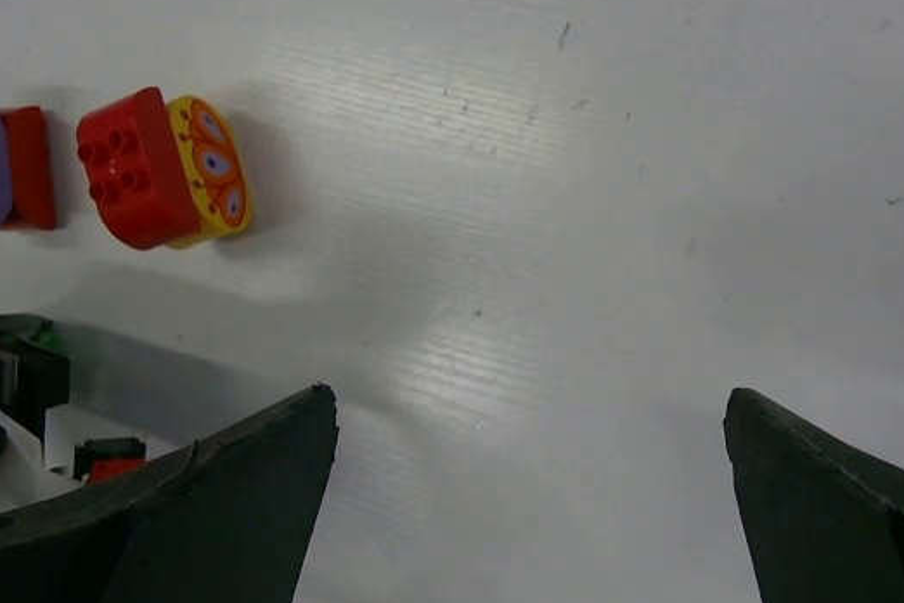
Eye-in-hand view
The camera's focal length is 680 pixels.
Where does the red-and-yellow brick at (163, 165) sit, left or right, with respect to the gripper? Left, as far as I can tell.
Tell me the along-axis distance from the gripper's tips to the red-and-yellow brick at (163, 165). Looks like 14.1 cm.
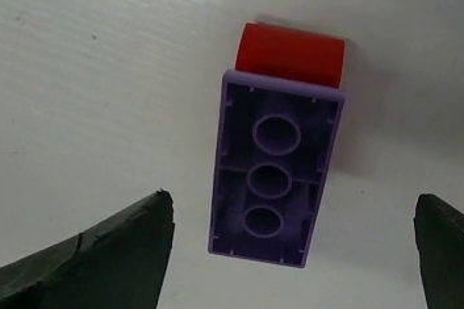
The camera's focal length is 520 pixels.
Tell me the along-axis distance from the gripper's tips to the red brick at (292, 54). Looks like 3.4 cm.
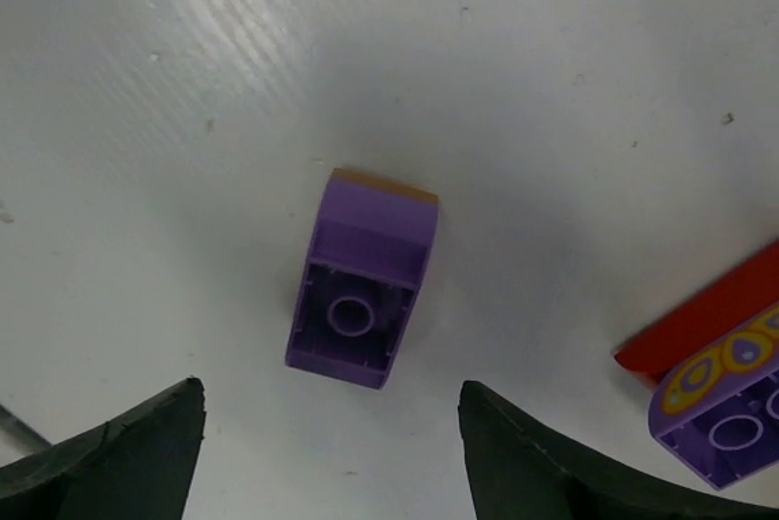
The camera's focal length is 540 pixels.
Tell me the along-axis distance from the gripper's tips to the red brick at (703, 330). Looks like 2.0 cm.
